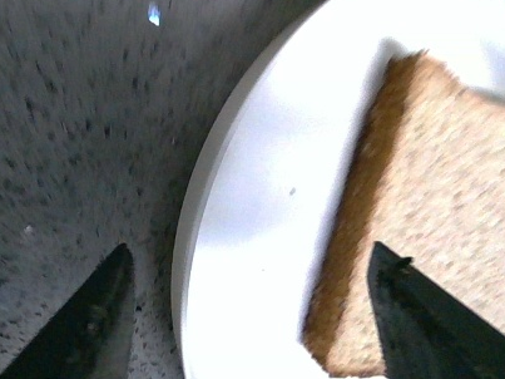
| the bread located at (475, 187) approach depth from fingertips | 7.5 cm |
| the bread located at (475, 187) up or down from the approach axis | down |
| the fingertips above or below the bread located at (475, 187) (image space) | below |
